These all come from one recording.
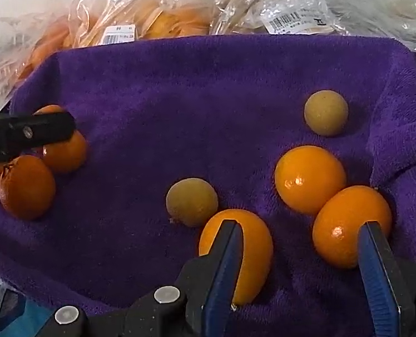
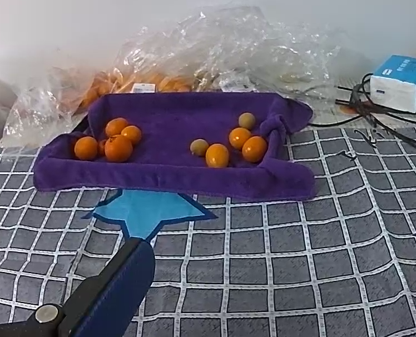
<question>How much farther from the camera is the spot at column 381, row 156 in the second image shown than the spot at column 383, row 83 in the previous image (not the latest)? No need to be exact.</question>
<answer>244 mm</answer>
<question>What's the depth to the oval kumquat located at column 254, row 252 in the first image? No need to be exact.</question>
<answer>about 135 mm</answer>
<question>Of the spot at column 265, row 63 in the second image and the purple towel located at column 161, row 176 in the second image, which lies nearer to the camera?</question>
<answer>the purple towel located at column 161, row 176 in the second image</answer>
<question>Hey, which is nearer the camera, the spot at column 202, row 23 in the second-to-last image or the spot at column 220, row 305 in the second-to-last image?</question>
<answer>the spot at column 220, row 305 in the second-to-last image</answer>
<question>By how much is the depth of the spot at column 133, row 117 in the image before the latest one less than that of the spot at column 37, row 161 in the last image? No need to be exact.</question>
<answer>227 mm</answer>
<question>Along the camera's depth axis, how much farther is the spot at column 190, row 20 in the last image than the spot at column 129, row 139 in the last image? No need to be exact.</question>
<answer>about 120 mm</answer>
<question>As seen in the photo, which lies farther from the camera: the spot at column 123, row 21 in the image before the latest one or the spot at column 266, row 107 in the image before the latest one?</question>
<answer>the spot at column 123, row 21 in the image before the latest one</answer>
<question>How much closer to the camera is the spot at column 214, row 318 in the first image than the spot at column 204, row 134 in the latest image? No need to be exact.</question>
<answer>458 mm</answer>
